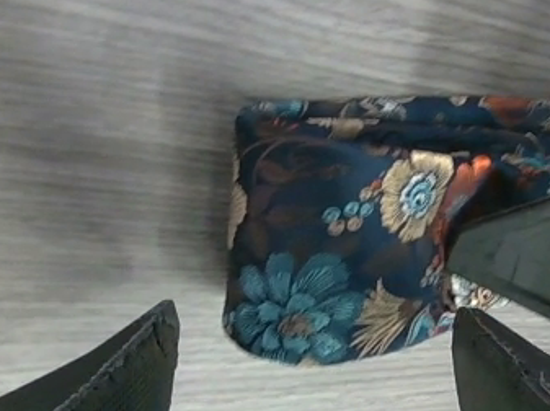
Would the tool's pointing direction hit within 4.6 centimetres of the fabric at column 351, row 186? Yes.
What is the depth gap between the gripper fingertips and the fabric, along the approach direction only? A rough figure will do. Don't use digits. Two centimetres.
